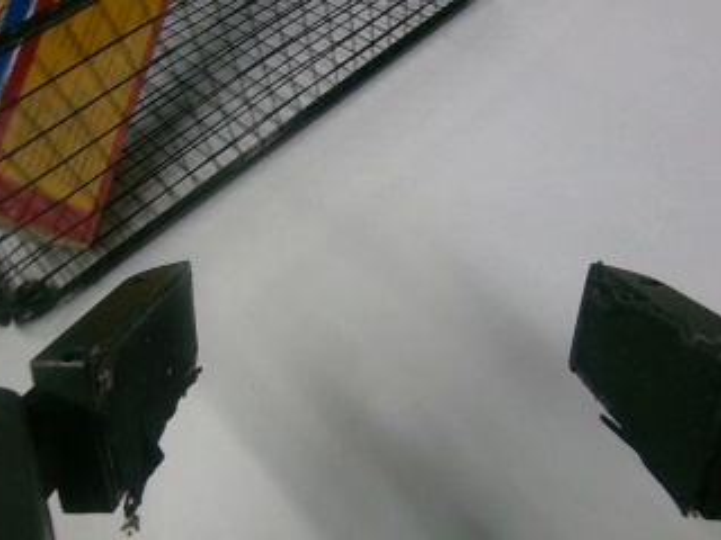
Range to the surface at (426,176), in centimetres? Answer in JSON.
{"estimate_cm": 23.1}

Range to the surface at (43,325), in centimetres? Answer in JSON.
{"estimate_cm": 20.1}

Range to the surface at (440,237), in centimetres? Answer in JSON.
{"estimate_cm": 21.3}

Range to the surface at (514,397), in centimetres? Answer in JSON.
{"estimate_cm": 17.5}

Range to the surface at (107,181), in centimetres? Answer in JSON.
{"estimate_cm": 20.7}

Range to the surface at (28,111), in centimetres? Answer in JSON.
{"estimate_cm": 17.2}

